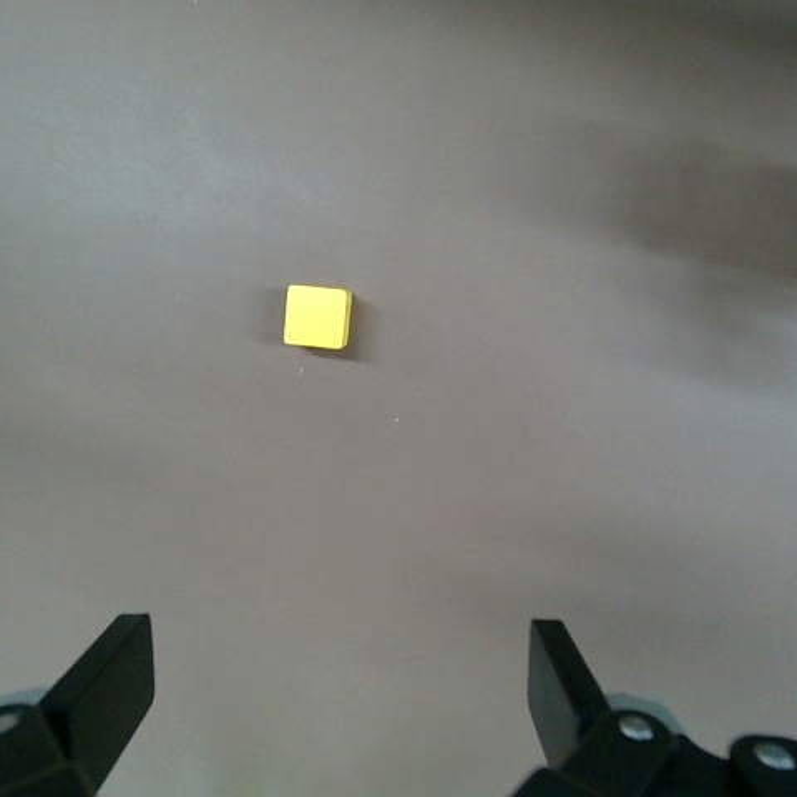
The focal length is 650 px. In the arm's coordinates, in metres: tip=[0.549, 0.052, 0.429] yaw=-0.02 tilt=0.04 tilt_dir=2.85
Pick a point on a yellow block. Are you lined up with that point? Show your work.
Yellow block: pixel (316, 311)
Where the gripper would land: (392, 416)
Offset right in the picture: about -0.062 m
Offset up in the picture: about 0.096 m
Picture right, in the arm's axes = (cos(yaw), sin(yaw)) = (cos(-0.02), sin(-0.02)) = (1.000, -0.020)
Picture up, in the arm's axes = (-sin(yaw), cos(yaw)) = (0.020, 1.000)
Move = offset right * picture right + offset up * picture up = -0.062 * (1.000, -0.020) + 0.096 * (0.020, 1.000) = (-0.060, 0.097) m
Goal = tip + move = (0.549, 0.052) + (-0.060, 0.097) = (0.489, 0.149) m
Length of the move = sqrt((-0.060)^2 + 0.097^2) = 0.114 m
Lined up (within 0.02 m)? 0.114 >= 0.02, so no
